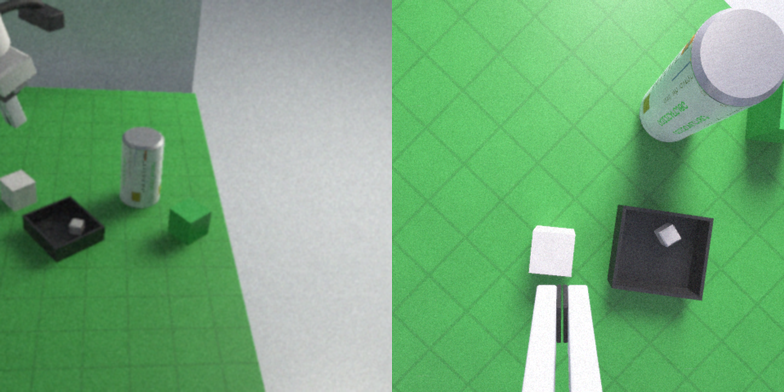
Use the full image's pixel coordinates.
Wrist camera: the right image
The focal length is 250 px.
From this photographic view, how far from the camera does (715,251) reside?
30.2 cm

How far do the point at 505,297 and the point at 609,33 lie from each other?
318mm

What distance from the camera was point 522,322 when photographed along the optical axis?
280 millimetres

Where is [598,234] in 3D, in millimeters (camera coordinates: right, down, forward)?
(10, 43, 289)

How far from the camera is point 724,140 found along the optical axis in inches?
11.94

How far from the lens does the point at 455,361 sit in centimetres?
27.2

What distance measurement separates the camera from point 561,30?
28.4cm

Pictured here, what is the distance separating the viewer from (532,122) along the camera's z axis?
0.922 ft

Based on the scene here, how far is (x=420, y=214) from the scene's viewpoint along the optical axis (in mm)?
268

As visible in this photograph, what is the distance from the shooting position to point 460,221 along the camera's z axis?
0.273 metres

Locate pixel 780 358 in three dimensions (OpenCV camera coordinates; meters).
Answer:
(0.218, 0.185, 0.310)

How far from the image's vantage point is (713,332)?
30.2cm

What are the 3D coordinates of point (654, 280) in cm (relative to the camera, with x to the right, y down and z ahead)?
(7.3, 9.5, 29.2)

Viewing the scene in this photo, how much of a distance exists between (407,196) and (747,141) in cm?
38.8
